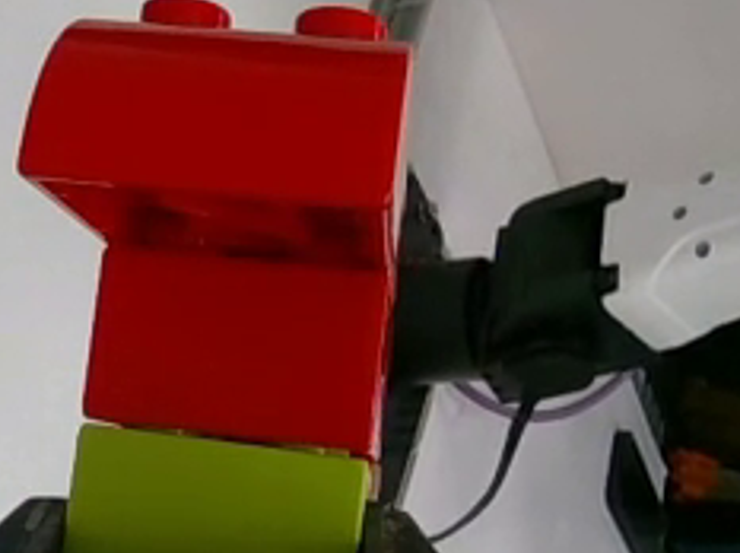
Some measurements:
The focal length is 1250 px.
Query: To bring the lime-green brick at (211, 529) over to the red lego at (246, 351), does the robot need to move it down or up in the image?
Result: up
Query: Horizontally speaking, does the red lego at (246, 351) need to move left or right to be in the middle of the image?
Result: right
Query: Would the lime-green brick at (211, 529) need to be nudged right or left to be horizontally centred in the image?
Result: right
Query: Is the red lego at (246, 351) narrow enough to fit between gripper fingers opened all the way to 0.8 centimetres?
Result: no
